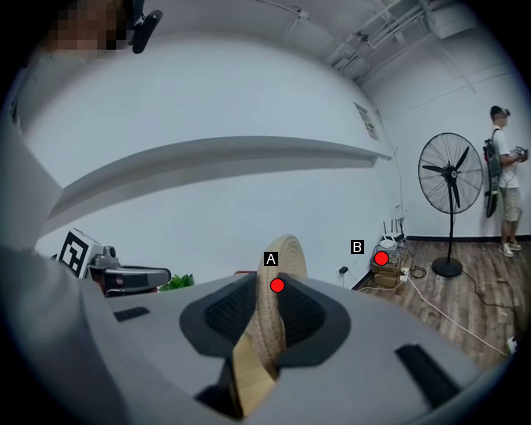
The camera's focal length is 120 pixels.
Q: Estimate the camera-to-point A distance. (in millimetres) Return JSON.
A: {"result_mm": 106}
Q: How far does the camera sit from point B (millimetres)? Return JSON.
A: {"result_mm": 1127}
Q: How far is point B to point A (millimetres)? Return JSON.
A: {"result_mm": 1742}
